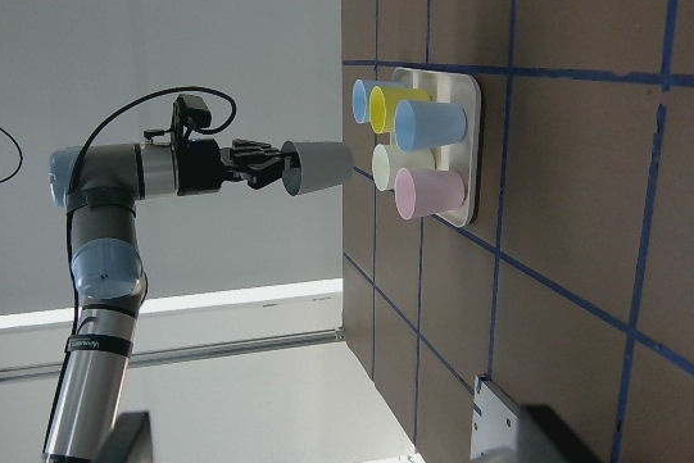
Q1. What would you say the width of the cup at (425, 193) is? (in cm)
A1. 6.3

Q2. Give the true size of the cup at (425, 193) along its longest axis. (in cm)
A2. 9.9

